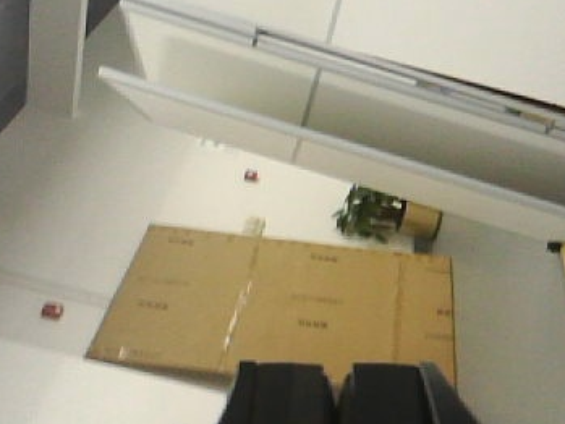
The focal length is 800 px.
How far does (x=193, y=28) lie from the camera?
2420 mm

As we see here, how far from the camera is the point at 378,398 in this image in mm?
103

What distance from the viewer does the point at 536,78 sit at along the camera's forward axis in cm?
249.7

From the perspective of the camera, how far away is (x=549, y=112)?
2.383 metres

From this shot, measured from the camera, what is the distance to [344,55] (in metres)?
2.409

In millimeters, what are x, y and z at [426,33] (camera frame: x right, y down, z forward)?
(461, -573, 2535)

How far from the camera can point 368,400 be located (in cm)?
10.3

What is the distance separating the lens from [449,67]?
8.089 ft

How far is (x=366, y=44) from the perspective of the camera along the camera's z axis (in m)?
2.463

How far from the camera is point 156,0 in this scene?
2.428 m

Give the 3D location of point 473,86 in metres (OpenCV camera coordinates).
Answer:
(0.588, -0.387, 2.429)
